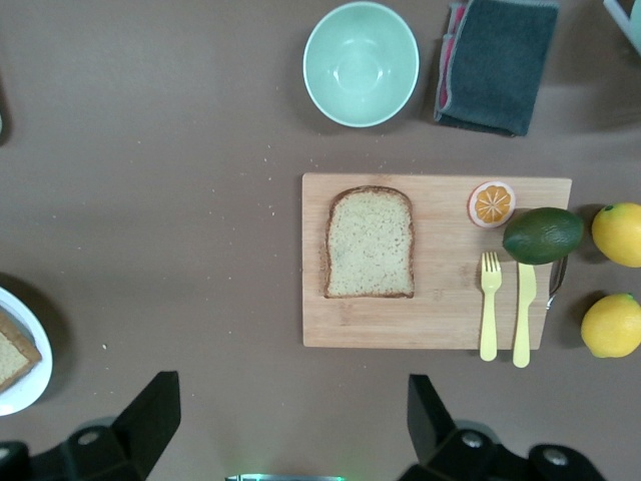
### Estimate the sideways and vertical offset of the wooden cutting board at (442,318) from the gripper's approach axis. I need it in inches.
7 inches right / 3 inches down

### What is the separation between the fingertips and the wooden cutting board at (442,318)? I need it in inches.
around 16 inches

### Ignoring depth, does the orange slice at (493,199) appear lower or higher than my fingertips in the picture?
higher

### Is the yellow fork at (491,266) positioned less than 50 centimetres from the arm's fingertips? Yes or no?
yes

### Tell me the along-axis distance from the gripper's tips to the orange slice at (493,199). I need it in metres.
around 0.32 metres

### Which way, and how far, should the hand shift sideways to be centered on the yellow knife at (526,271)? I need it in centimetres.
28 centimetres right

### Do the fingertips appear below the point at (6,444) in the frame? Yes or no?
no

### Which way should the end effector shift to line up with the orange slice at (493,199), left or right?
right

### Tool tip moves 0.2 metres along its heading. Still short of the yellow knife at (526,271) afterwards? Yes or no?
yes

